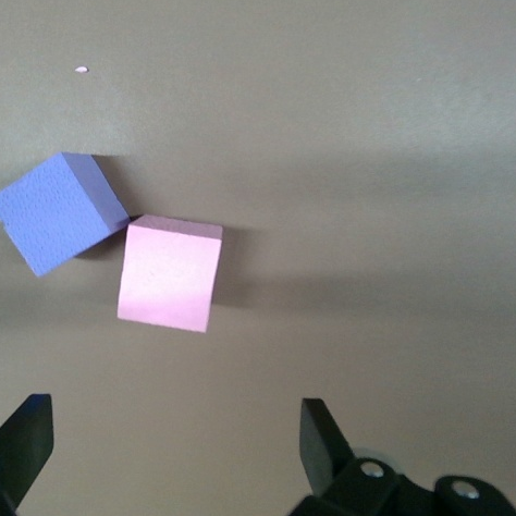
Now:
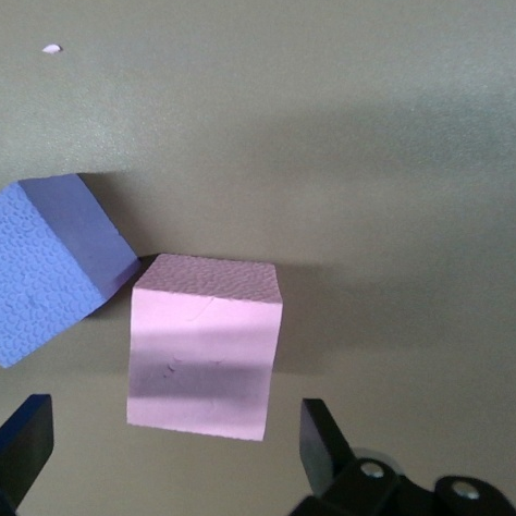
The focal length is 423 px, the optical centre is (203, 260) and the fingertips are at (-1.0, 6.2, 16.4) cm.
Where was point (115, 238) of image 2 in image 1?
[115, 201]
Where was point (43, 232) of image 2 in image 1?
[74, 185]
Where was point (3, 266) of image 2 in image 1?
[46, 206]
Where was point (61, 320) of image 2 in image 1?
[80, 244]
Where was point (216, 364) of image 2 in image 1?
[177, 277]
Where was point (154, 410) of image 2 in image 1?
[135, 307]
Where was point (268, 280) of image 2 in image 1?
[216, 231]
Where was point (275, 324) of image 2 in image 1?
[216, 253]
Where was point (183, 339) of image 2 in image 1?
[158, 260]
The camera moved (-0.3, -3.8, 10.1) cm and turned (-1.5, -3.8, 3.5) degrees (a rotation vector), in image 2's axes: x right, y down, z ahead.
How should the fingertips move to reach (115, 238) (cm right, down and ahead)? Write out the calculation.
In image 1: (115, 201)
Lens distortion: small
Without the rotation = (115, 201) rotated by (1.5, 3.8, -3.5) degrees = (140, 195)
Parallax in y = 195 - 238 = -43 px
Pixels from centre = 195 - 260 = -65 px
Depth = (focal length * move down - pixels from centre * move ahead) / parallax = (423 * (-3.8) - (-65) * 10.1) / (-43) = (-1607.4 - (-656.5)) / (-43) = -950.9 / (-43) = 22.1 cm
Right of the camera = (x - centre x) * depth / focal length = (115 - 203) * 22.1 / 423 = -4.6 cm
Down from the camera = (y - centre y) * depth / focal length = (238 - 260) * 22.1 / 423 = -1.1 cm
From the fingertips = (right, down, depth) - fingertips = (-4.6, -1.1, 22.1) - (-1.0, 6.2, 16.4) = (-3.6, -7.3, 5.7) cm
Between the fingers? no
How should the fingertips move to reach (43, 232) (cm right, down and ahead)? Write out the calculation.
In image 1: (74, 185)
Lens distortion: small
Without the rotation = (74, 185) rotated by (1.5, 3.8, -3.5) degrees = (99, 182)
Parallax in x = 99 - 43 = 56 px
Pixels from centre = 99 - 203 = -104 px
Depth = (focal length * move right - pixels from centre * move ahead) / parallax = (423 * (-0.3) - (-104) * 10.1) / 56 = (-126.9 - (-1050.4)) / 56 = 923.5 / 56 = 16.5 cm
Right of the camera = (x - centre x) * depth / focal length = (43 - 203) * 16.5 / 423 = -6.2 cm
Down from the camera = (y - centre y) * depth / focal length = (232 - 260) * 16.5 / 423 = -1.1 cm
From the fingertips = (right, down, depth) - fingertips = (-6.2, -1.1, 16.5) - (-1.0, 6.2, 16.4) = (-5.2, -7.3, 0.1) cm
Between the fingers? no
